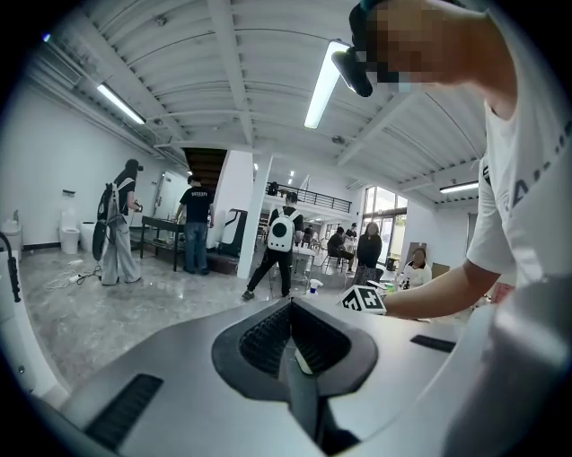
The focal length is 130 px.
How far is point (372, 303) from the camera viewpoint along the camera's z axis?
226mm

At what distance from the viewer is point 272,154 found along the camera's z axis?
101.49 inches

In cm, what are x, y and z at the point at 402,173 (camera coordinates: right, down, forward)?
(267.6, -127.1, 241.3)

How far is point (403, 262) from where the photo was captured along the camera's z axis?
12.615ft

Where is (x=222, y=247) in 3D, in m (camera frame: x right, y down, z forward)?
(-1.394, 0.411, 2.793)

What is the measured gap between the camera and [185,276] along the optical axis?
1.923m

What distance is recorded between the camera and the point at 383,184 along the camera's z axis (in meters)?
2.778

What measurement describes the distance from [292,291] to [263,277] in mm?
707

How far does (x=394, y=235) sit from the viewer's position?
177.10 inches

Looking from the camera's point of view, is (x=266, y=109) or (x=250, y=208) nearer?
(x=266, y=109)

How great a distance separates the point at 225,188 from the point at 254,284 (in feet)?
6.970

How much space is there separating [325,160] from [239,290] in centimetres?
300.2

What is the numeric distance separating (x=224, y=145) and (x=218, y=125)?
425 mm

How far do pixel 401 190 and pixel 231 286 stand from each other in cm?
439.0

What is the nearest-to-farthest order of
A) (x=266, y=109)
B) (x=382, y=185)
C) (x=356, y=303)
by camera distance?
1. (x=356, y=303)
2. (x=266, y=109)
3. (x=382, y=185)

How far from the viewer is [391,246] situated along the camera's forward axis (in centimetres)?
457.3

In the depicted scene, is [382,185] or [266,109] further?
[382,185]

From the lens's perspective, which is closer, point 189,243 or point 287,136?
point 189,243

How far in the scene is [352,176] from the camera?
9.063ft

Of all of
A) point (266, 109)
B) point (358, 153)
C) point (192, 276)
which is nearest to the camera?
point (266, 109)

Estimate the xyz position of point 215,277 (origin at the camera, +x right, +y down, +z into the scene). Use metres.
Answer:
(-1.277, 0.888, 2.201)

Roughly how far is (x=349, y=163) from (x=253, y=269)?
10.112 feet

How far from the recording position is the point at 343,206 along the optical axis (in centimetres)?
512.5
